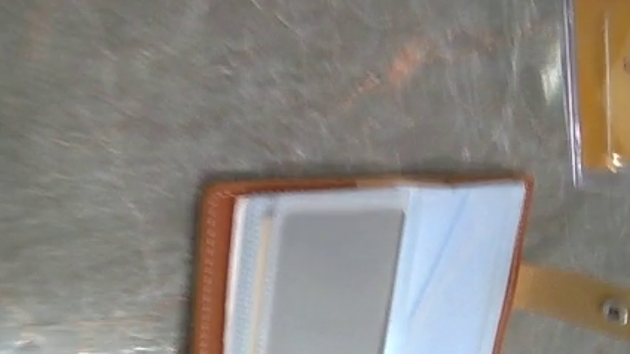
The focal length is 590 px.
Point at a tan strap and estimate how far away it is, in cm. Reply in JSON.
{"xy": [578, 299], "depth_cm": 24.8}
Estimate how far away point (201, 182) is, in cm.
17.4
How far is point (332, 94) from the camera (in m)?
0.191
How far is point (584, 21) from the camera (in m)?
0.241
